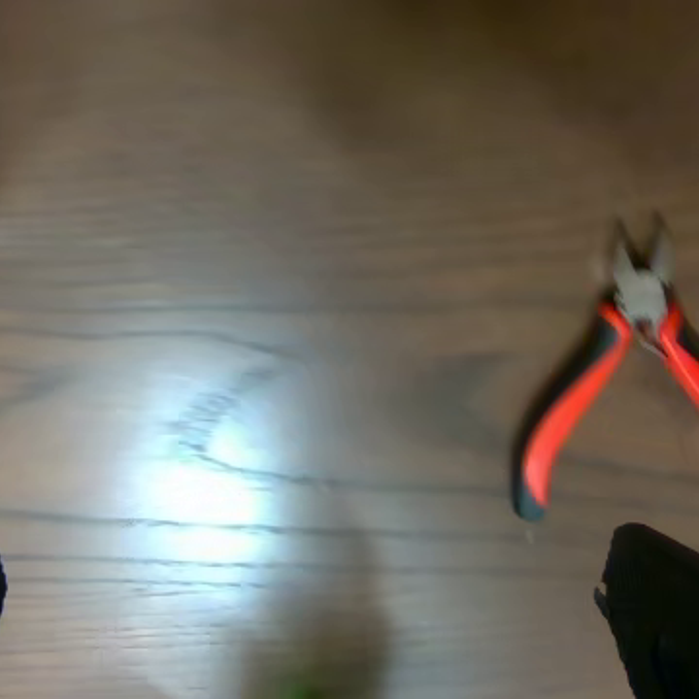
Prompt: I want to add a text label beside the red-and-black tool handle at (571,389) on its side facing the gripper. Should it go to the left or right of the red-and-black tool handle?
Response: Left

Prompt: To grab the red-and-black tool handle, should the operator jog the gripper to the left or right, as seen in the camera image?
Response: Right

